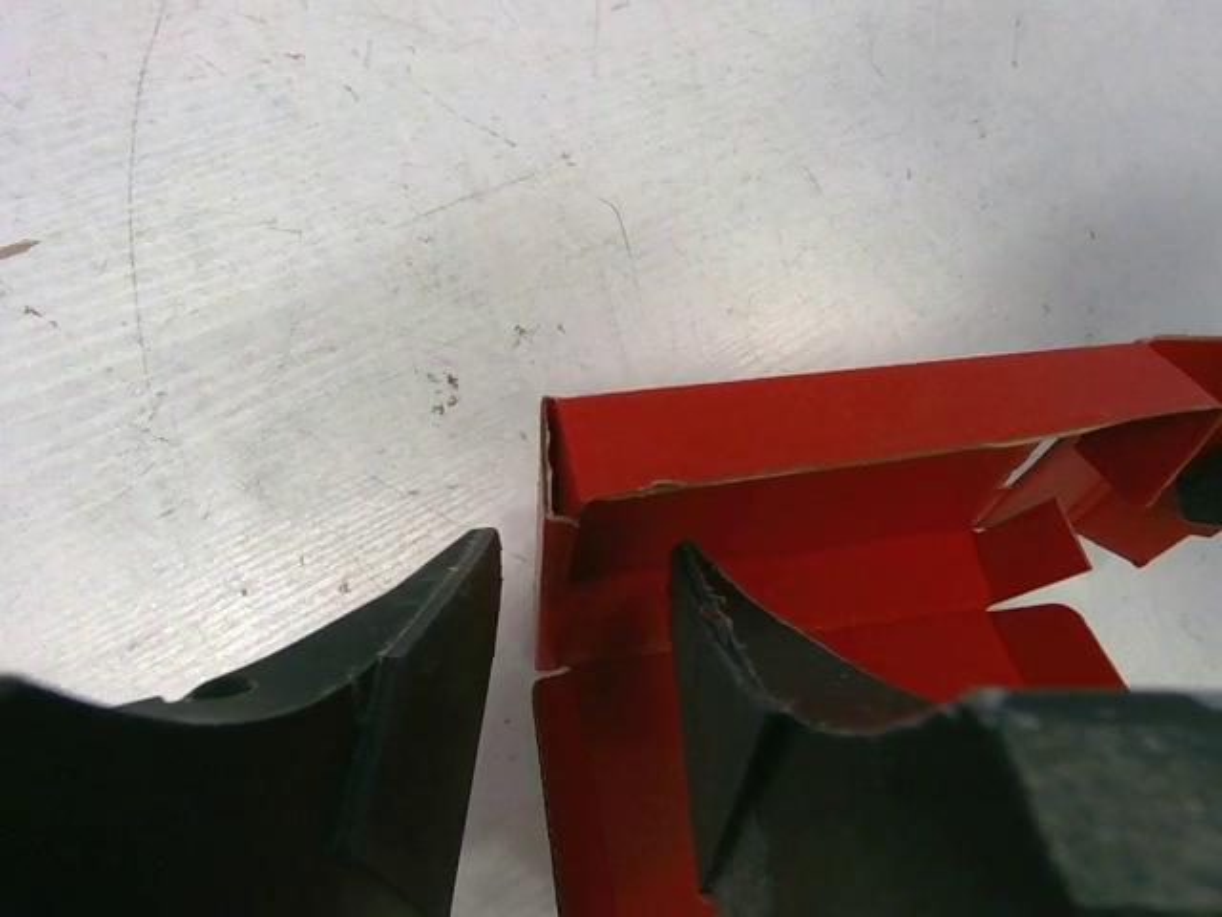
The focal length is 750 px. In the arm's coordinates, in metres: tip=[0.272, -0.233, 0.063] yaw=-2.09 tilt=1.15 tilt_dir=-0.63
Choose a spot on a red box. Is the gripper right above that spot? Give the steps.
Red box: at (888, 501)
Going straight down, the gripper lands at: (581, 553)
Gap right in the image ≈ 0.074 m
Gap up in the image ≈ 0.016 m
Image right, in the arm's axes = (cos(yaw), sin(yaw)) = (cos(-2.09), sin(-2.09)) = (-0.496, -0.868)
Image up, in the arm's axes = (-sin(yaw), cos(yaw)) = (0.868, -0.496)
Move = gap right × image right + gap up × image up = 0.074 × (-0.496, -0.868) + 0.016 × (0.868, -0.496) = (-0.023, -0.072) m
Target = tip + move = (0.272, -0.233) + (-0.023, -0.072) = (0.249, -0.305) m
Distance to move = √((-0.023)² + (-0.072)²) = 0.076 m
Lined up (within 0.02 m)? 0.076 ≥ 0.02, so no
